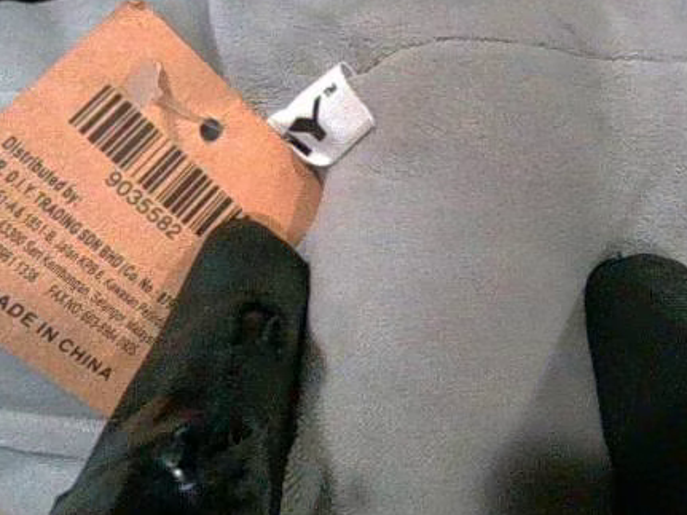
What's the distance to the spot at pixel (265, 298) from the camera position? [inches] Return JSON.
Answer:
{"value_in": 3.2}
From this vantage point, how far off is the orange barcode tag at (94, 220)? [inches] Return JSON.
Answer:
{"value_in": 3.6}
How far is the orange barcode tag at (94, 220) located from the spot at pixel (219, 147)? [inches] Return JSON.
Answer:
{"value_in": 0.8}
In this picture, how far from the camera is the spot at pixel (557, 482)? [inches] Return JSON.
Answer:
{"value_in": 3.5}
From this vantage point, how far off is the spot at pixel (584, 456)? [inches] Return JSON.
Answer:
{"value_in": 3.5}
